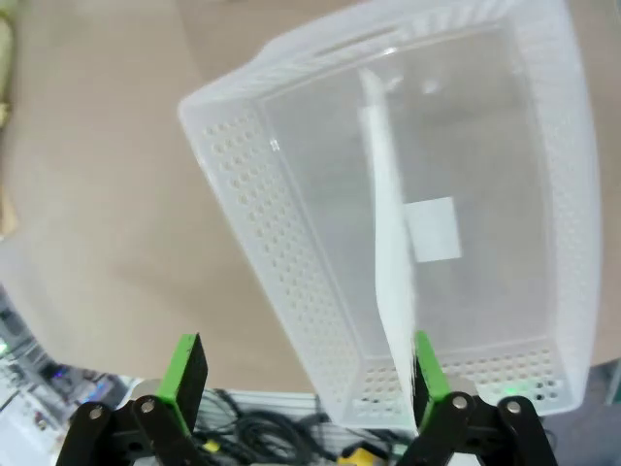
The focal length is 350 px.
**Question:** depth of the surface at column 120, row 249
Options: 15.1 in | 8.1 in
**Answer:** 15.1 in

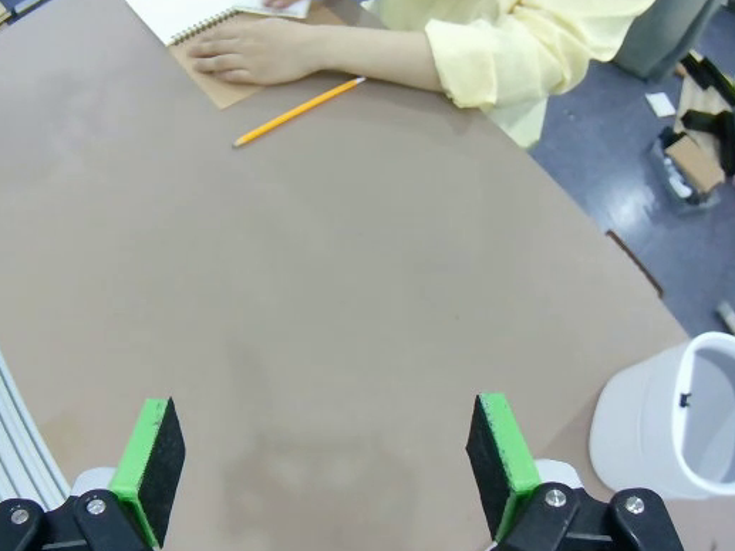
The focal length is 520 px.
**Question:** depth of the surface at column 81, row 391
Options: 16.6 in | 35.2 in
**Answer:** 16.6 in

